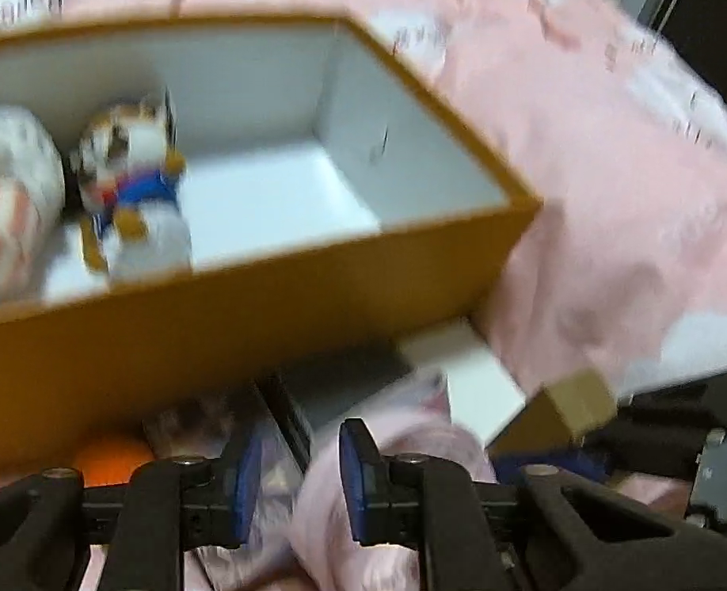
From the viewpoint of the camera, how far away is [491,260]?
0.31m

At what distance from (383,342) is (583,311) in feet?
0.36

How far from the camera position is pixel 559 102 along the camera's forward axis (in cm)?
34.1

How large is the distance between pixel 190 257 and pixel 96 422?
114mm

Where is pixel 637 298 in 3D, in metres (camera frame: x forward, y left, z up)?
(0.288, -0.145, -0.002)

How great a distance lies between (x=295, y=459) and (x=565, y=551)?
7.64 inches

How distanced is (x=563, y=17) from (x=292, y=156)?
475 mm

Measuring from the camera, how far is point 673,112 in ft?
1.42

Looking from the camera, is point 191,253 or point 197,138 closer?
point 191,253

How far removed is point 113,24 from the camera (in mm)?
293

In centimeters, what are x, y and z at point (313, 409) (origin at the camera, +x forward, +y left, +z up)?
(26.7, 2.3, -5.3)

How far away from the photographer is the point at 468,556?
72mm

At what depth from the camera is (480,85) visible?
0.36 m

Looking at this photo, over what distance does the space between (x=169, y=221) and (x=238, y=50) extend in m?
0.14

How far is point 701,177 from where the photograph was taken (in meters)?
0.30

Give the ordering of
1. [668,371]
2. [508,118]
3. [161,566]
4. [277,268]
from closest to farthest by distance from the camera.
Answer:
1. [161,566]
2. [277,268]
3. [668,371]
4. [508,118]

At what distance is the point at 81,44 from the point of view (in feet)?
0.95

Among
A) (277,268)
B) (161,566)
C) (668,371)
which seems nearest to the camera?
(161,566)

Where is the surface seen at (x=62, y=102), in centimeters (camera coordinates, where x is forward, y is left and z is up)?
(30.9, 17.9, 11.8)

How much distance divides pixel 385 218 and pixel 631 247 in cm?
16.2

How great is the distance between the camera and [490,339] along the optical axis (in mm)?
342

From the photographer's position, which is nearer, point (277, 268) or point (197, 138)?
point (277, 268)

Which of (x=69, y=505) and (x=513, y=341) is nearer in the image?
(x=69, y=505)
